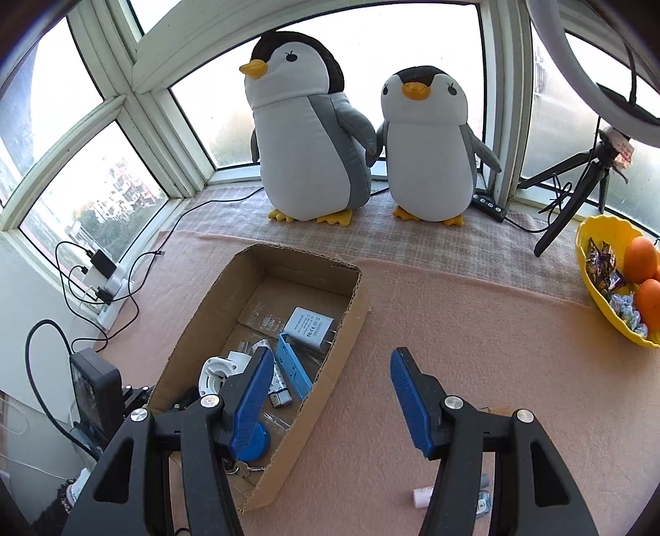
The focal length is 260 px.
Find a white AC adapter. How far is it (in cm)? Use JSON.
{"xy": [309, 325], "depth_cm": 25.9}
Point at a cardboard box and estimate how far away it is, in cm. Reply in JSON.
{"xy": [346, 330], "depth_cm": 22.5}
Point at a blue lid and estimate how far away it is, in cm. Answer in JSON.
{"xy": [256, 447], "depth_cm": 20.8}
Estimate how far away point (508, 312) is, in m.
0.238
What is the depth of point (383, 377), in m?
0.243
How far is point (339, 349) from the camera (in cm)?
22.0
